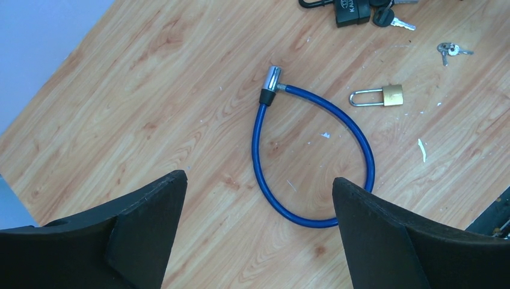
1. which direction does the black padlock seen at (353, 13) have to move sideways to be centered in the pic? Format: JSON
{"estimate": "left"}
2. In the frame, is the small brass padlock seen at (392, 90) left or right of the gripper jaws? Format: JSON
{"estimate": "right"}
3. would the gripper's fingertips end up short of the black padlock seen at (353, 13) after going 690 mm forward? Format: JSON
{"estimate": false}
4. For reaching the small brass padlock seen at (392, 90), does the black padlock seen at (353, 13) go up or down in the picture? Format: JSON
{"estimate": "down"}
